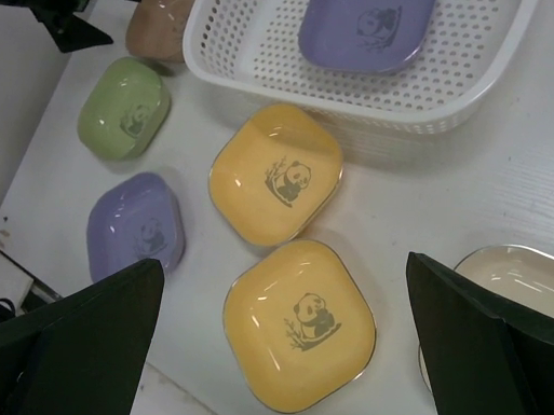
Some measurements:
### Please estimate how far the orange-yellow plate located at (300,330) lies from the purple plate located at (369,10).
It's about 35.4cm.

### Teleop here, how wide is the orange-yellow plate located at (300,330) so I can set the jaws?
That'd be about 13.9cm.

### Compare the cream plate located at (521,274) with the orange-yellow plate located at (300,330): which one is closer to the camera?
The cream plate is nearer.

